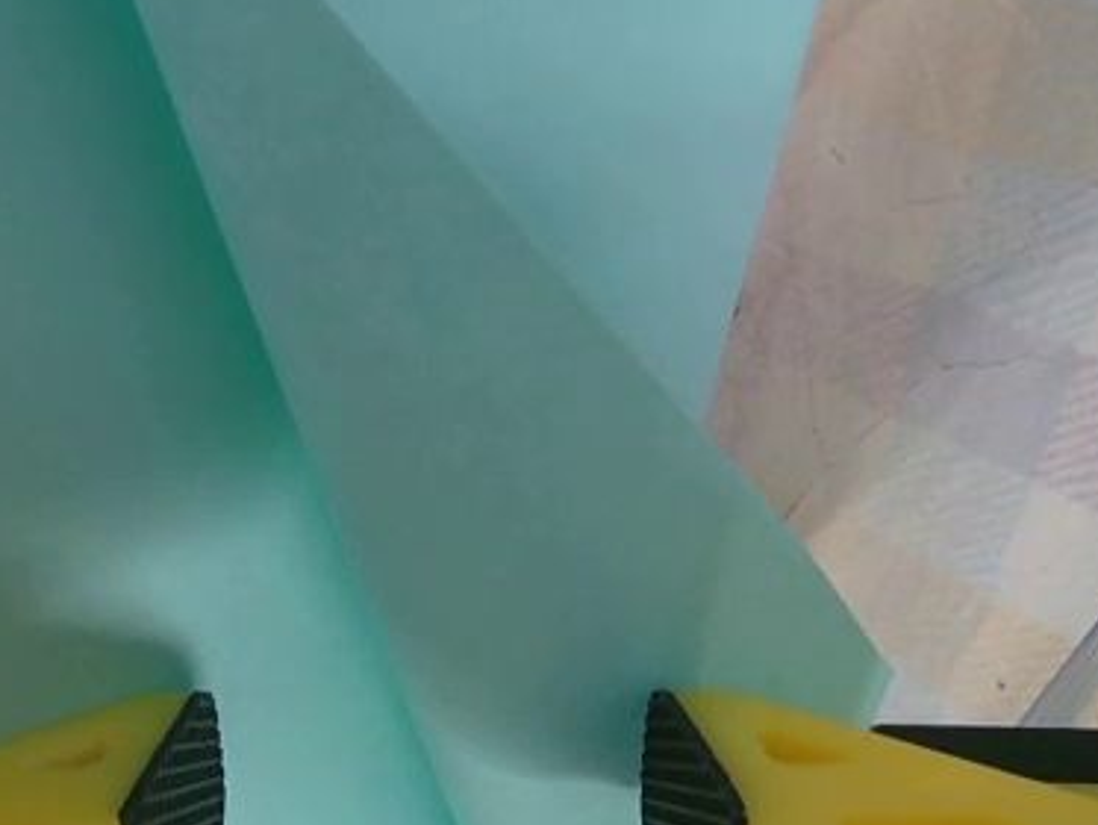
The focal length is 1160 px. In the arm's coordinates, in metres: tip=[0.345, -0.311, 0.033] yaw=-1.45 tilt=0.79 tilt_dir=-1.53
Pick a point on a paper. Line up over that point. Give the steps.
Paper: at (72, 337)
Where the gripper would land: (312, 657)
Gap right in the picture ≈ -0.016 m
Gap up in the picture ≈ 0.039 m
Picture right, in the arm's axes = (cos(yaw), sin(yaw)) = (cos(-1.45), sin(-1.45)) = (0.121, -0.993)
Picture up, in the arm's axes = (-sin(yaw), cos(yaw)) = (0.993, 0.121)
Move = gap right × picture right + gap up × picture up = -0.016 × (0.121, -0.993) + 0.039 × (0.993, 0.121) = (0.037, 0.021) m
Goal = tip + move = (0.345, -0.311) + (0.037, 0.021) = (0.382, -0.290) m
Distance to move = √(0.037² + 0.021²) = 0.043 m
Lined up before the move (within 0.02 m)? 0.043 ≥ 0.02, so no
